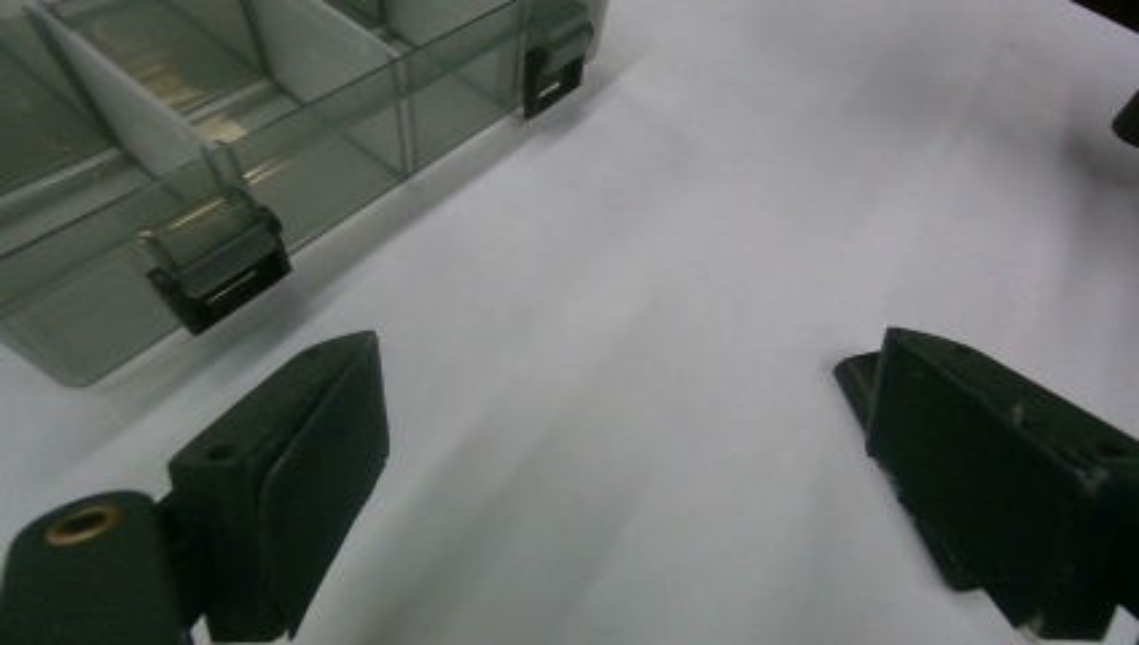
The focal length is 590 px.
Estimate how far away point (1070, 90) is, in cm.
27.9
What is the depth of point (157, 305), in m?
0.123
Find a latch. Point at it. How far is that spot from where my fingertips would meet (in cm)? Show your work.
Where the fingertips would meet: pixel (619, 361), depth: about 11.4 cm
Latch: pixel (218, 251), depth: about 12.1 cm
Ahead = object depth - fingertip depth = 12.1 - 11.4 = 0.7 cm
Right of the fingertips: about -8.3 cm
Down from the fingertips: about -2.3 cm
Total distance = sqrt(ahead^2 + right^2 + down^2) = sqrt(0.7^2 + (-8.3)^2 + (-2.3)^2) = 8.6 cm
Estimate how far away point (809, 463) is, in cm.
15.0
